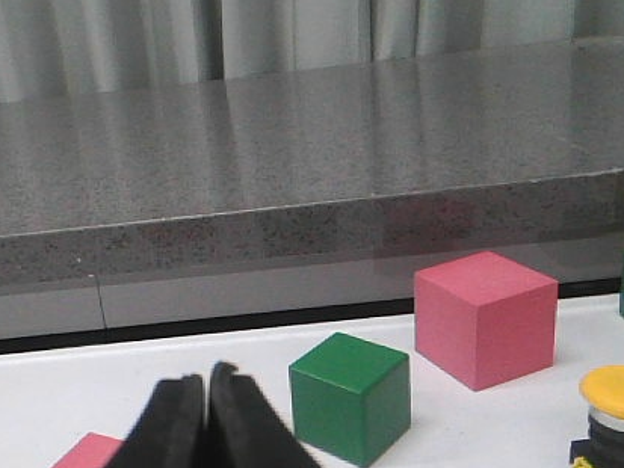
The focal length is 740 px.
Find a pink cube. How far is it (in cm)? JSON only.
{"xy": [482, 305], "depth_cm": 44.2}
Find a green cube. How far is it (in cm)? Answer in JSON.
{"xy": [348, 384], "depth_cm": 39.7}
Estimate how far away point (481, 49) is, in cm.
108.9
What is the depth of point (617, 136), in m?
0.58
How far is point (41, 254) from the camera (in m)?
0.55
